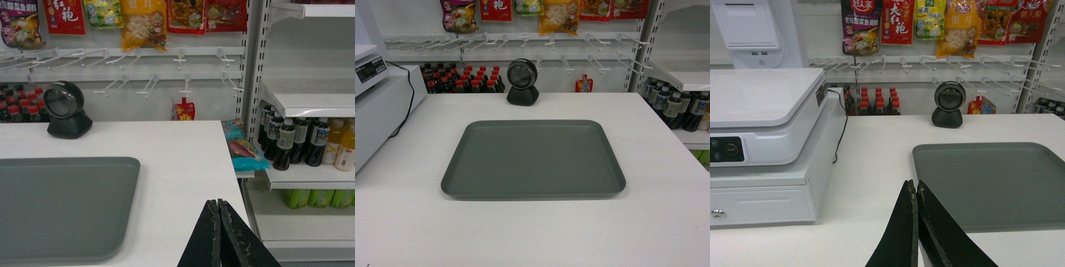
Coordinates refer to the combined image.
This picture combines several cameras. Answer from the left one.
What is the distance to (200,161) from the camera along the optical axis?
0.602 m

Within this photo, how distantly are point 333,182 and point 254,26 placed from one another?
67.2cm

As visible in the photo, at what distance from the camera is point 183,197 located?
0.497m

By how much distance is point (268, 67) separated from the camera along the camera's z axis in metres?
1.153

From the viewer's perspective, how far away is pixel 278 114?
106.3 centimetres

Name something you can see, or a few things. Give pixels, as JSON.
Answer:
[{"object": "shelf", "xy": [329, 100]}]

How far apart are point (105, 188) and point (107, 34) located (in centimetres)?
76.8

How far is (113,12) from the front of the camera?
1022 mm

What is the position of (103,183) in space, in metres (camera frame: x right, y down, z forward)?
(-0.140, 0.097, 0.530)

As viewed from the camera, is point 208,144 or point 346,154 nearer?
point 208,144

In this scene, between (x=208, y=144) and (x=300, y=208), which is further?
(x=300, y=208)

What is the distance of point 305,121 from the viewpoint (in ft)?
3.407

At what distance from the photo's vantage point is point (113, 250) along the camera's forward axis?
38.1 cm

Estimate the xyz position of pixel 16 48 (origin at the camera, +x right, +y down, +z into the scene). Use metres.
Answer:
(-0.621, -0.325, 1.111)

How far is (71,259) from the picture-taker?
1.238ft

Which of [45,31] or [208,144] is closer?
[208,144]

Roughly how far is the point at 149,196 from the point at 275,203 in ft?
3.024

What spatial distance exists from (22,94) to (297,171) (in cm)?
115.6
